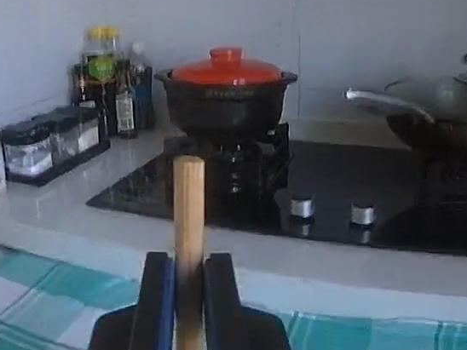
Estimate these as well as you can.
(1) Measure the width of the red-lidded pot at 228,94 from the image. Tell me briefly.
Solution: Approximately 200 millimetres.
